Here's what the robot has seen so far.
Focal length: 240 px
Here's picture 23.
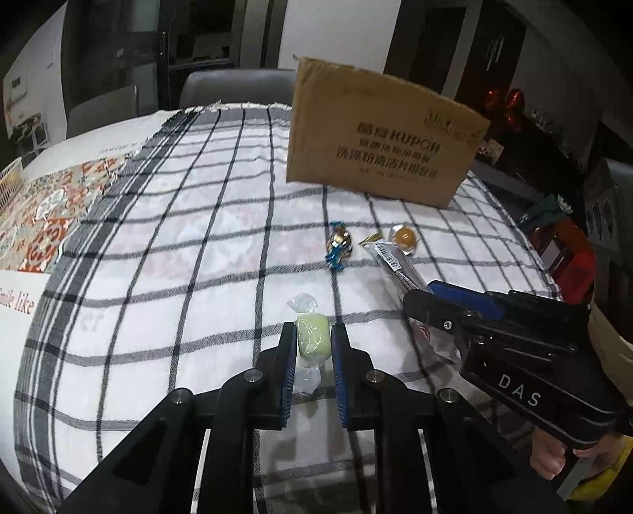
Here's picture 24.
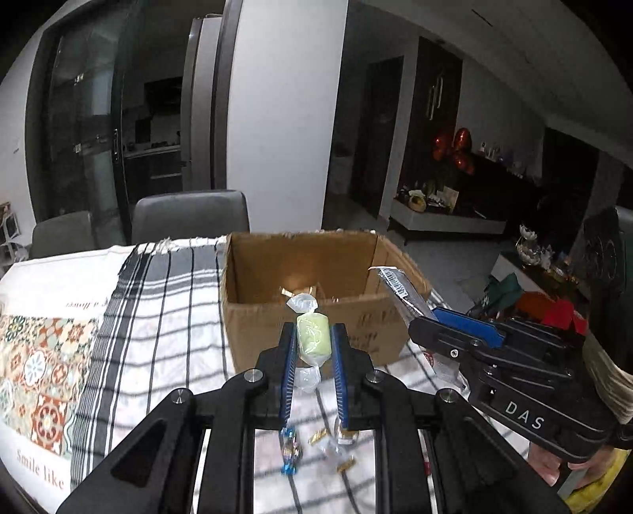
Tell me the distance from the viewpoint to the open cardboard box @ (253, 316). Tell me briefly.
It's about 21.3 cm away.

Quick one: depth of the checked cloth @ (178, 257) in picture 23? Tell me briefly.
Approximately 19.2 cm.

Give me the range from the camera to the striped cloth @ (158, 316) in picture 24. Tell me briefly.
Roughly 36.5 cm.

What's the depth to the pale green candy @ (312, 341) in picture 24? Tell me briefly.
Looks like 12.4 cm.

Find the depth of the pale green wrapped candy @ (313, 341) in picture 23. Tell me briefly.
About 11.8 cm from the camera.

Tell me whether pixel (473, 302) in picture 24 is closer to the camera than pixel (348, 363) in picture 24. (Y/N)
N

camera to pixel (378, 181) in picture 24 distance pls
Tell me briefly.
279.1 cm, roughly.

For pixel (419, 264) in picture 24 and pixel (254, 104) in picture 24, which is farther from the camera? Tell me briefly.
The more distant is pixel (419, 264) in picture 24.

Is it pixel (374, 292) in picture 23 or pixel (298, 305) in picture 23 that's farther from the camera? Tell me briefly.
I think pixel (374, 292) in picture 23.

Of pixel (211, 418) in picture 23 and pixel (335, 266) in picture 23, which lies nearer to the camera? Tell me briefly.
Pixel (211, 418) in picture 23, I think.

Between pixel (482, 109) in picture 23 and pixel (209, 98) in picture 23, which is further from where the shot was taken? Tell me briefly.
Pixel (482, 109) in picture 23.

